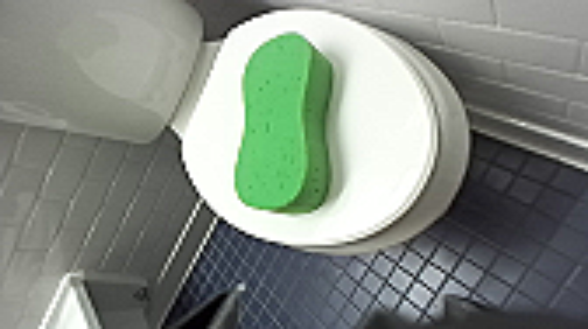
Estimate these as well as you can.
Question: From the camera's perspective, is 'to the right of the green sponge' a wrong description of where the white lid is?
Answer: no

Question: Which way, rightward or leftward in the camera's view, must the white lid be slid to knock into the green sponge?
Answer: leftward

